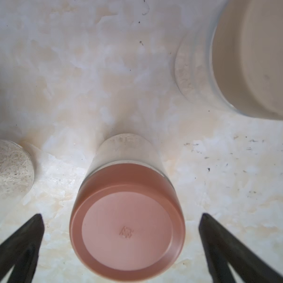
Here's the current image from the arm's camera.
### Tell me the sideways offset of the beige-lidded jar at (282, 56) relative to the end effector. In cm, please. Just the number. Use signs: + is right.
8.2

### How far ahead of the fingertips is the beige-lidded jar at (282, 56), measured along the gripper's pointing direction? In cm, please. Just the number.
2.7

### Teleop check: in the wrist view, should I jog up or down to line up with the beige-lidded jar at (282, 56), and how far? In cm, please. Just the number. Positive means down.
-8.6

